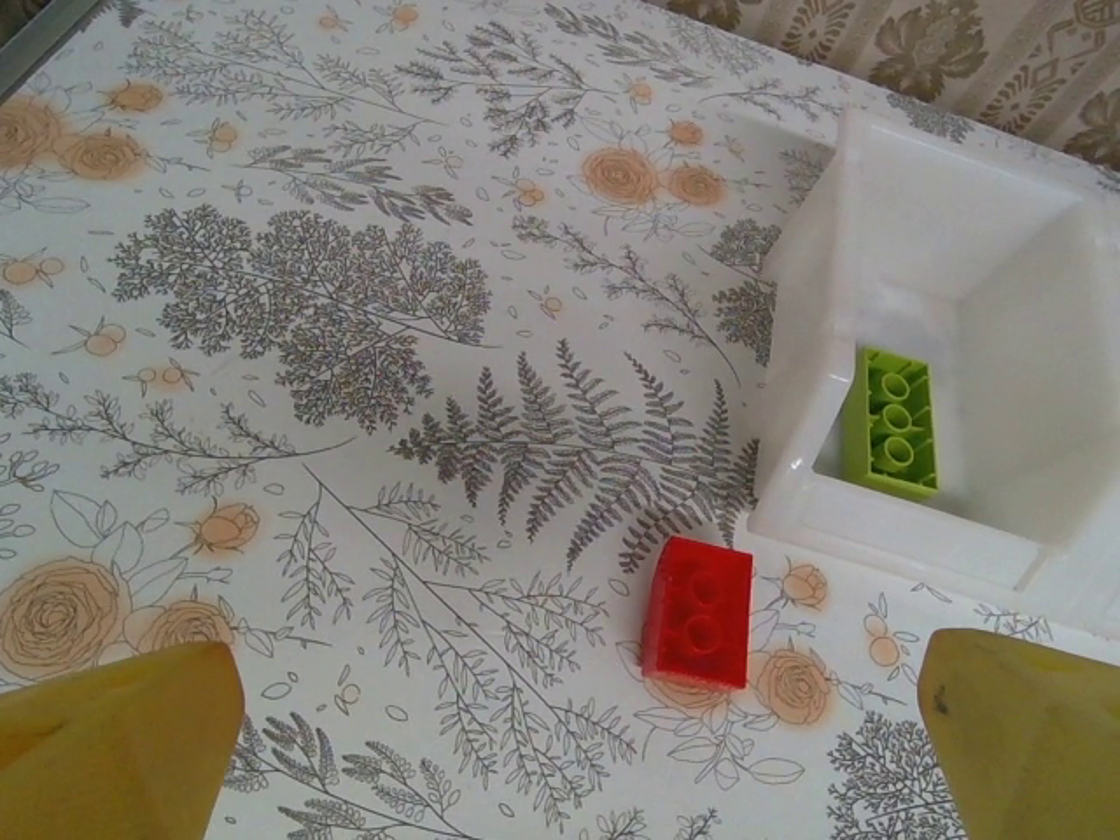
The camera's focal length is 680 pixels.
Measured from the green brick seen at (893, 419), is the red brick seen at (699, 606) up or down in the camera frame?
Down
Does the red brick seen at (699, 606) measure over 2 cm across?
Yes
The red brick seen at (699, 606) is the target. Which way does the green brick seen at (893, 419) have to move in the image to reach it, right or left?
Left
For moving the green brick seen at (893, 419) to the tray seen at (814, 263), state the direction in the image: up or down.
Up
